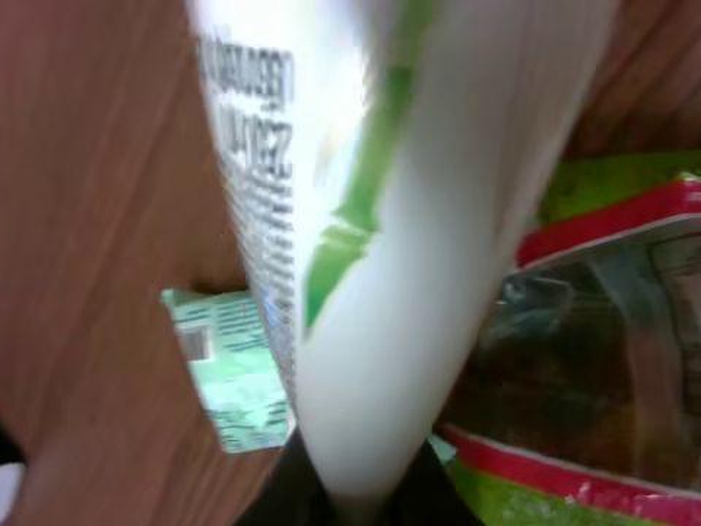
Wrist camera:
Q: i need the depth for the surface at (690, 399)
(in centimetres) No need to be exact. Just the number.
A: 12
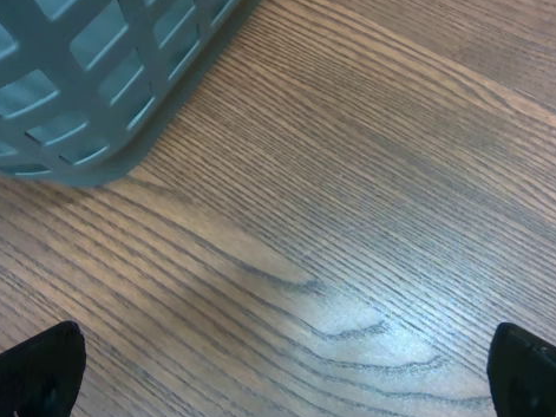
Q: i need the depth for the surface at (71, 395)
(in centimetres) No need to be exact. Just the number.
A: 9
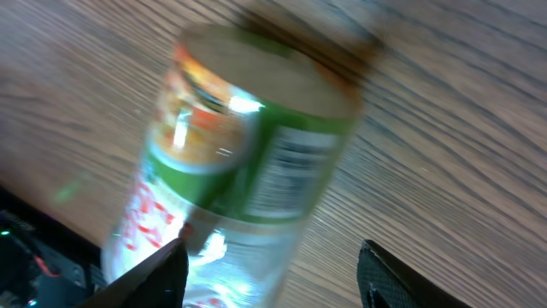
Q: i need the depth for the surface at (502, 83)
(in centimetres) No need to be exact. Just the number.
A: 11
